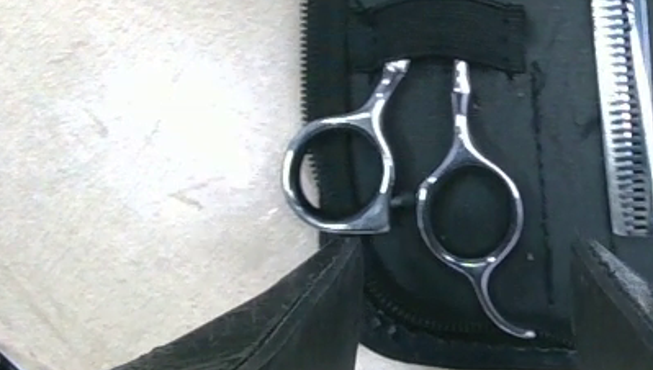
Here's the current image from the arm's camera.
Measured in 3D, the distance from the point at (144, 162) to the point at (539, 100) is 100mm.
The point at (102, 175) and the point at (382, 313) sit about 79mm from each other.
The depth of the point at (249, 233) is 189mm.
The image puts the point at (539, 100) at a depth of 160mm.
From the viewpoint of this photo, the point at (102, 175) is 195mm away.
